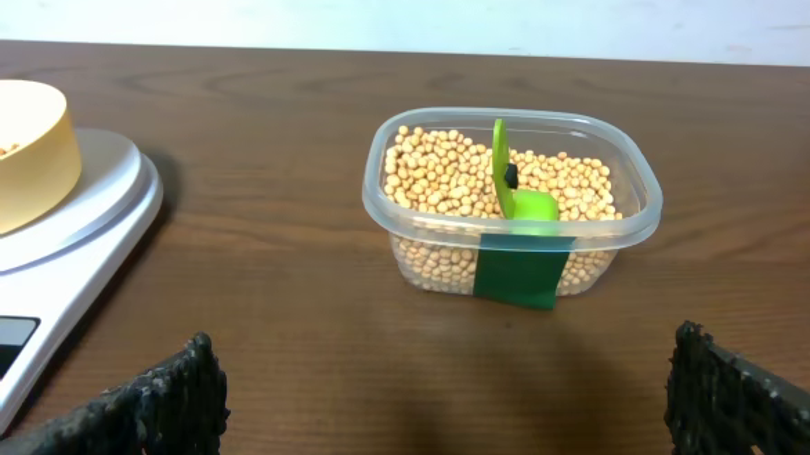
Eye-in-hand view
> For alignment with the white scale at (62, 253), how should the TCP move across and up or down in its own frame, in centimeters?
21.6 centimeters to the left; 5.1 centimeters down
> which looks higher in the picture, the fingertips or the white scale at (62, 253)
the white scale at (62, 253)
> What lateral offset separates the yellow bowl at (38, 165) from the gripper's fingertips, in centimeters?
21.3 centimeters to the left
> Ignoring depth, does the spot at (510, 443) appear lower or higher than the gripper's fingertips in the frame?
lower
